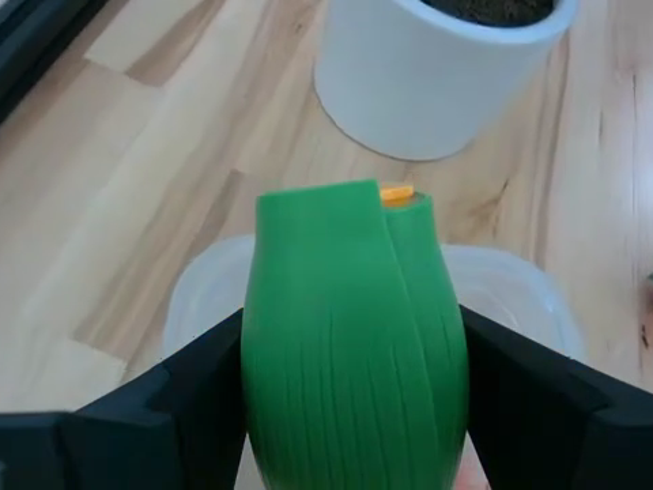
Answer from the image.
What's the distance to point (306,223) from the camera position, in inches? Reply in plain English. The distance from the camera to point (306,223) is 3.2 inches.
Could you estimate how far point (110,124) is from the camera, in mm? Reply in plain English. The range from the camera to point (110,124) is 189 millimeters.
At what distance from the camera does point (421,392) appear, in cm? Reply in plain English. Seen from the camera, point (421,392) lies at a depth of 7.4 centimeters.
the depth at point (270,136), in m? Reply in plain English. The distance between the lens and point (270,136) is 0.204 meters.
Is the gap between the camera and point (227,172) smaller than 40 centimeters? Yes
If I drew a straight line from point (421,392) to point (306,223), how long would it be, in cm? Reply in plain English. Measured point to point, point (421,392) and point (306,223) are 3.5 centimeters apart.
